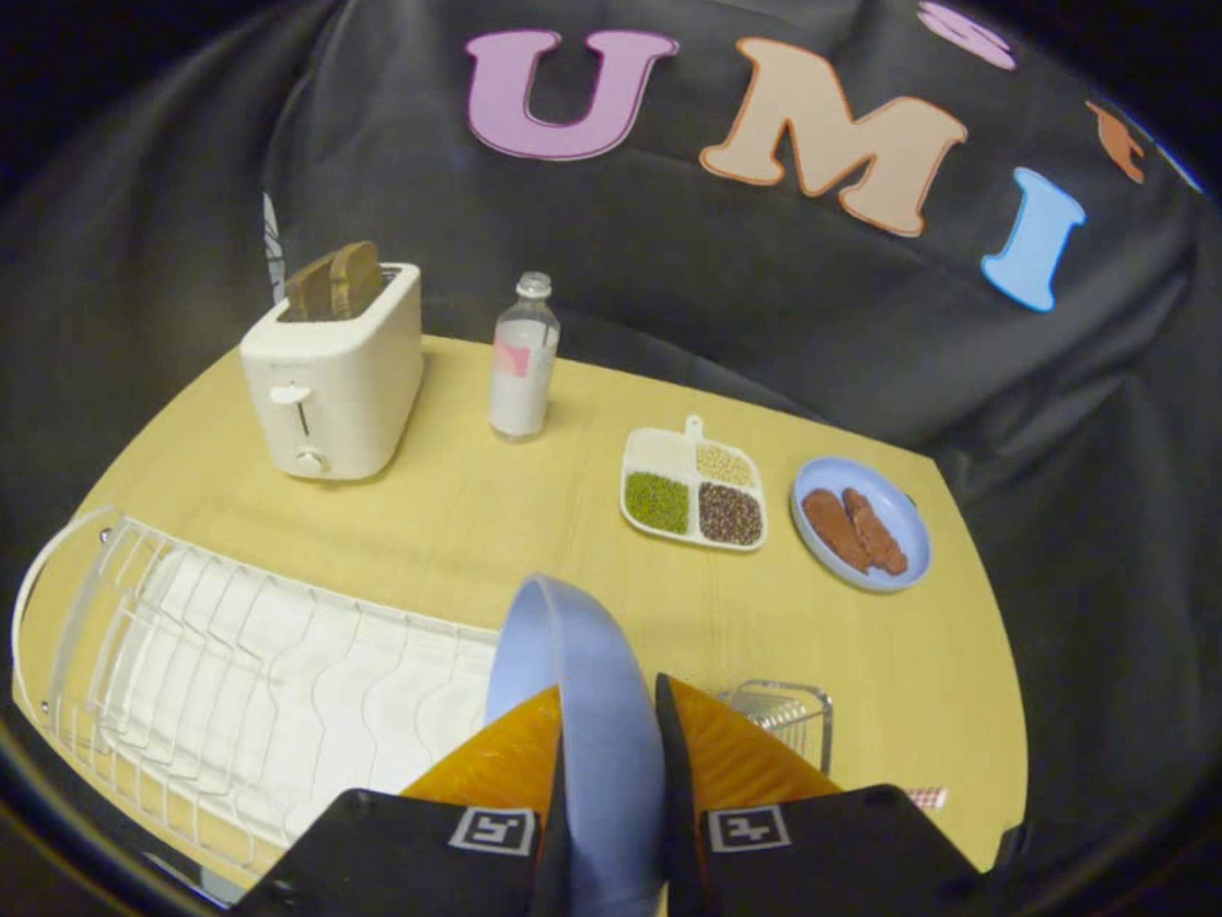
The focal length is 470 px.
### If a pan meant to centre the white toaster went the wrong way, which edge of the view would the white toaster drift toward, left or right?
left

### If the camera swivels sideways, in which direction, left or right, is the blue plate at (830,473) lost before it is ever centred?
left

